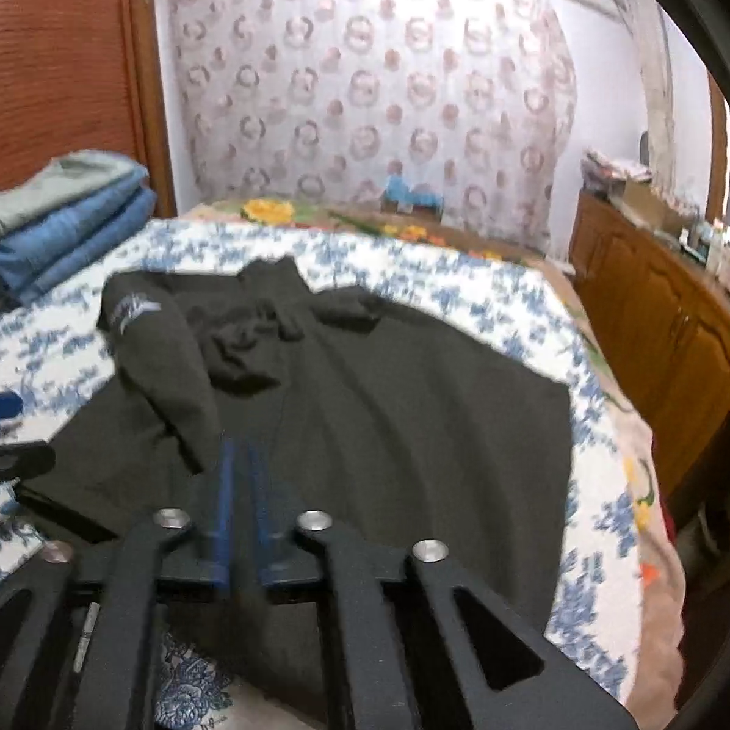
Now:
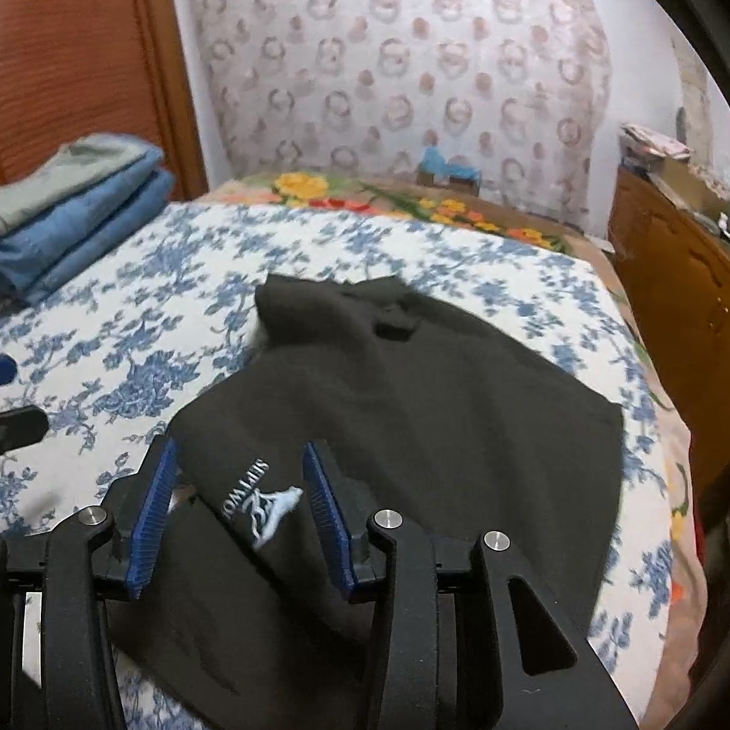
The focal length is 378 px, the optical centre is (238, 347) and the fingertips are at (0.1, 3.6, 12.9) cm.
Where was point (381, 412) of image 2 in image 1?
[346, 404]
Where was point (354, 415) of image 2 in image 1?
[321, 409]
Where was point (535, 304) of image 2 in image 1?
[487, 306]
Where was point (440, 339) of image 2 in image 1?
[400, 332]
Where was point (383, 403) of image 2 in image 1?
[347, 394]
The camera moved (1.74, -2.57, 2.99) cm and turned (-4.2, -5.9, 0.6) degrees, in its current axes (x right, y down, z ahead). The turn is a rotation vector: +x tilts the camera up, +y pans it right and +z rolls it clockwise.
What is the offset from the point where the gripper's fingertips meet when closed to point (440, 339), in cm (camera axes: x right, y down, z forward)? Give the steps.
Same point in image 1: (400, 332)
Lens distortion: noticeable, but triangulation still works here
With the camera's turn undone = (400, 332) rotated by (4.2, 5.9, -0.6) degrees = (449, 301)
Disparity in y = 301 - 339 = -38 px
Pixels from centre = 301 - 347 = -46 px
Depth = (focal length * move down - pixels from centre * move ahead) / disparity = (378 * (-2.57) - (-46) * 2.99) / (-38) = (-971.46 - (-137.54)) / (-38) = -833.92 / (-38) = 21.9 cm
Right of the camera ≈ 13.1 cm
Down from the camera ≈ -0.5 cm
From the fingertips = (right, down, depth) - fingertips = (13.1, -0.5, 21.9) - (0.1, 3.6, 12.9) = (13.0, -4.1, 9.0) cm
Between the fingers? no
